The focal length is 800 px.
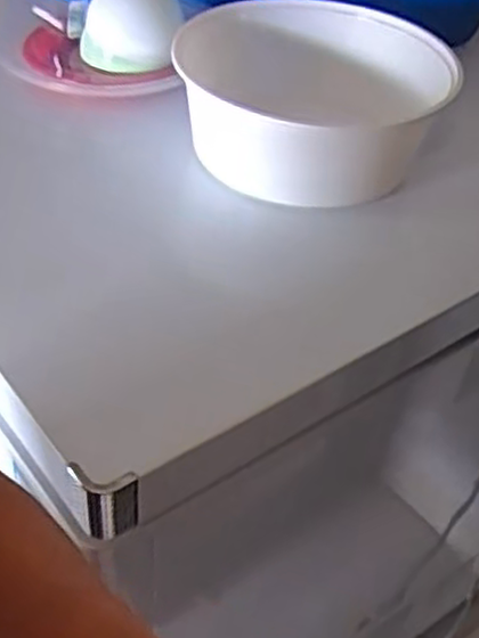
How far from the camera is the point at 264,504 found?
39.61 inches

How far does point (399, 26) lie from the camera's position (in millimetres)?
754

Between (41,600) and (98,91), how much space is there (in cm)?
57.2

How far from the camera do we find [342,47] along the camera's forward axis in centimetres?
77.8

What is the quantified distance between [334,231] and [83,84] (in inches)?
11.42

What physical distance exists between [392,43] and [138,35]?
0.238 meters

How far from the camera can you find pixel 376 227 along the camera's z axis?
674 millimetres

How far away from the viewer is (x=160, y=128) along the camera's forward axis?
2.423 feet

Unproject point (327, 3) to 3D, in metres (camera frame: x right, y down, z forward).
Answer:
(0.083, -0.298, 0.772)

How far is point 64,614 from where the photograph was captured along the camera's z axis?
29.8 cm

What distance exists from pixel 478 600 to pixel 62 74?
1155 mm

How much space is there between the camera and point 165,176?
2.443ft

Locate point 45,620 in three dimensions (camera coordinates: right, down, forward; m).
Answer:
(-0.074, 0.115, 0.300)

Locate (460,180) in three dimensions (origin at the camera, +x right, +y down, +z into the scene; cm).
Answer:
(19.1, -12.0, 71.2)

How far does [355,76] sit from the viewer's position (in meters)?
0.753

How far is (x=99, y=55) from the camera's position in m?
0.774
